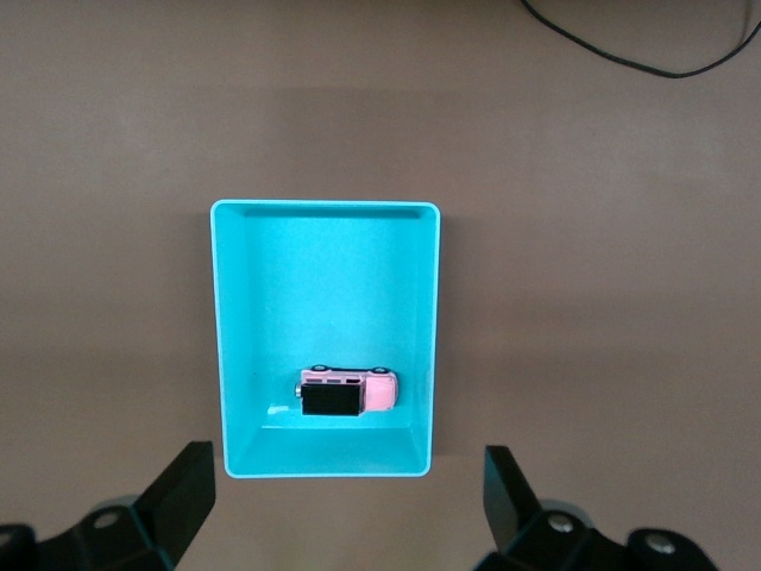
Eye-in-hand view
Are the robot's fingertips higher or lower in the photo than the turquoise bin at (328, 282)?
lower
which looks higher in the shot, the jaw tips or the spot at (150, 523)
the jaw tips
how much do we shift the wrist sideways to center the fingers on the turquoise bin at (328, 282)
2.1 in to the left
